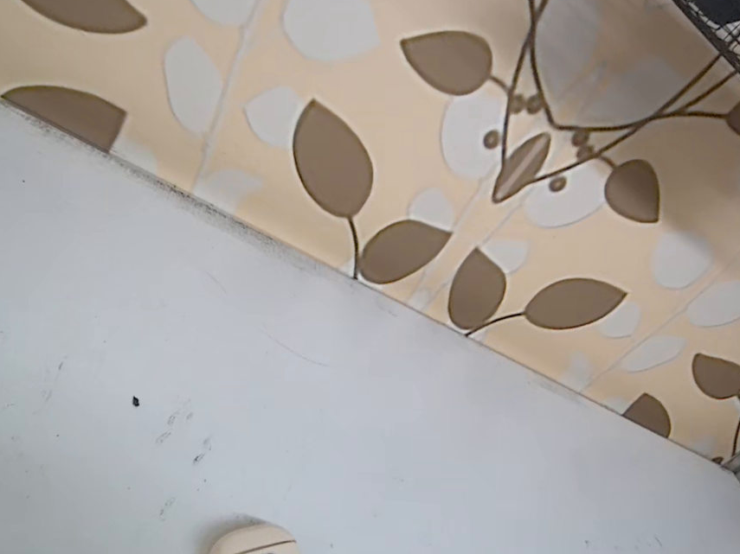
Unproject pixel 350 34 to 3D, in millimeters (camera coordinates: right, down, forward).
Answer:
(-19, -191, 523)

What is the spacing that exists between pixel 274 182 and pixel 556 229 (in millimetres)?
304

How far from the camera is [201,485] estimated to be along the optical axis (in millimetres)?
328

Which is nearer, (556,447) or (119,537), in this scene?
(119,537)

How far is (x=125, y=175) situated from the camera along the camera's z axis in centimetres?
50.8

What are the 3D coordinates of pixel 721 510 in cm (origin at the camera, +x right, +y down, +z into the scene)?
(43.8, 27.7, 73.3)

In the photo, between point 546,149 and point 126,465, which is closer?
point 126,465

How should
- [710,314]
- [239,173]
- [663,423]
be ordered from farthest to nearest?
[663,423] → [710,314] → [239,173]

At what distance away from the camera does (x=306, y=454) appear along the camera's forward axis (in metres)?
0.396

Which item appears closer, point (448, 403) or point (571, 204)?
point (448, 403)

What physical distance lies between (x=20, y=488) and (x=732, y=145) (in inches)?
26.38

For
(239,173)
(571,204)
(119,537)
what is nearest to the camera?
(119,537)

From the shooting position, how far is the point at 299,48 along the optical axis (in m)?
0.525

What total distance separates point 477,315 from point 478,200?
142mm

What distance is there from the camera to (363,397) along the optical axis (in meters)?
0.480

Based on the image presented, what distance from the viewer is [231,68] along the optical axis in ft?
1.725

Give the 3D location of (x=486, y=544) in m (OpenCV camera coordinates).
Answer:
(0.089, 0.195, 0.436)

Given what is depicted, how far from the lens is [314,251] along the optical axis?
0.629 m

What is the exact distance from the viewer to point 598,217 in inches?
25.49

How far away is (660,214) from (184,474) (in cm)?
55.6

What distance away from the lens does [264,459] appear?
36.9 cm

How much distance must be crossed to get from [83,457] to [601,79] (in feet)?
1.711

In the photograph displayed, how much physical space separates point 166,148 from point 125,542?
374 millimetres
